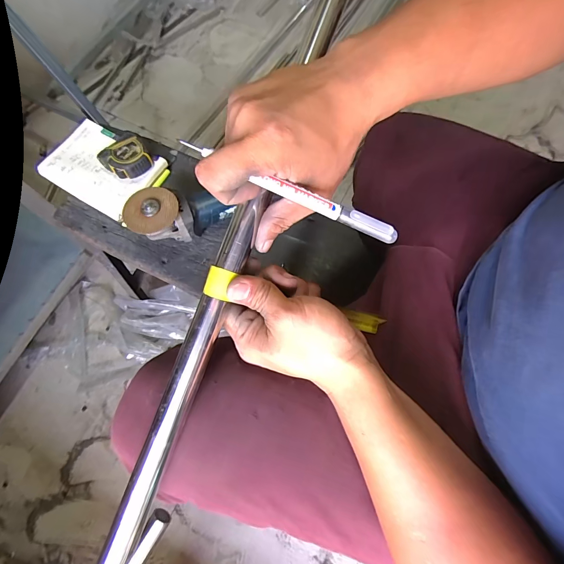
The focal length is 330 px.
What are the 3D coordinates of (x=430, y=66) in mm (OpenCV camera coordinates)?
(106, -154, 239)

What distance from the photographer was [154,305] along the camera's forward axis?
0.883 metres

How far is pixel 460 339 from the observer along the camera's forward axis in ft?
1.111

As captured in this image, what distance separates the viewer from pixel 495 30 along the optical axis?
0.233 m

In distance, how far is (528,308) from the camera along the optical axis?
0.251 m

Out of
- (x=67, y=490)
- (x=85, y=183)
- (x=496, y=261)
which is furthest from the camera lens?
(x=67, y=490)

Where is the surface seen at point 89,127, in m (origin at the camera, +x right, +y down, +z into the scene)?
(-0.389, -0.311, 0.673)

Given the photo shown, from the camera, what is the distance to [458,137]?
51.7 cm

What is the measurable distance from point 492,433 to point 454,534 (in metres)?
0.080

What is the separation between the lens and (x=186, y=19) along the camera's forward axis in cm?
137.1

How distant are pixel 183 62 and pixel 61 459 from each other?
1.386 metres

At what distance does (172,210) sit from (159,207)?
0.82 inches

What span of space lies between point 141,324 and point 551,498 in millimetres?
871

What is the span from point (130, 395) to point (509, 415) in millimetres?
311

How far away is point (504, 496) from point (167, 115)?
1406mm

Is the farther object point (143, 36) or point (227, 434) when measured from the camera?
point (143, 36)

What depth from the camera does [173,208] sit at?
53.5 centimetres

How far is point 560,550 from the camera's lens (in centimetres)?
23.9

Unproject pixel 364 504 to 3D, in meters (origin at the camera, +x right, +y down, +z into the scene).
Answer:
(0.069, 0.185, 0.278)

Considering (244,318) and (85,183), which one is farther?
(85,183)

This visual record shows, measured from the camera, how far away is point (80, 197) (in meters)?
0.630

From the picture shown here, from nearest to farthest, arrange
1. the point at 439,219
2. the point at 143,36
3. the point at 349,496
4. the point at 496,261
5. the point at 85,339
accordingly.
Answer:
1. the point at 349,496
2. the point at 496,261
3. the point at 439,219
4. the point at 85,339
5. the point at 143,36

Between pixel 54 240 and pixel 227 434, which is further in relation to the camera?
pixel 54 240
